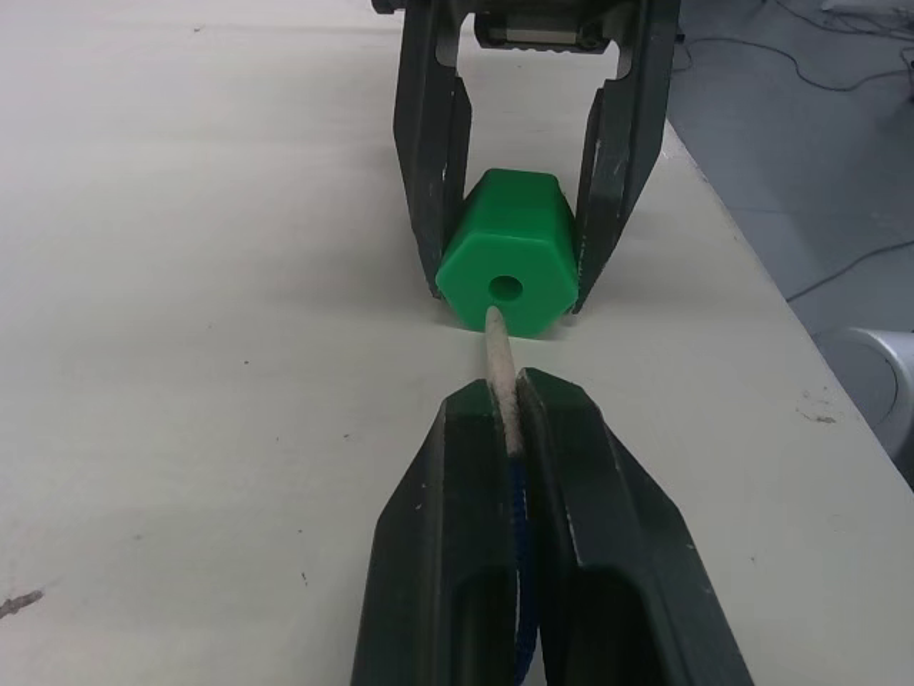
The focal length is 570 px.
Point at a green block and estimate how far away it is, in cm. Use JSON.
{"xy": [509, 257], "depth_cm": 11.9}
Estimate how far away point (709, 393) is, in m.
0.124
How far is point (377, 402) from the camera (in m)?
0.117
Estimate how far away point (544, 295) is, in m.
0.124
